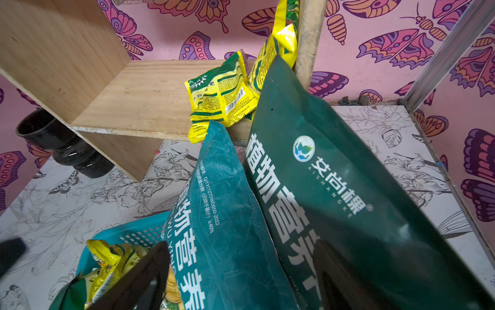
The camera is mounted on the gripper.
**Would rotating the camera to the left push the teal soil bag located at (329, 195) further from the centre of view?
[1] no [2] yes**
[2]

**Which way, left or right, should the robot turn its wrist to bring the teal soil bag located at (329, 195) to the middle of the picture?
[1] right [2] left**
[1]

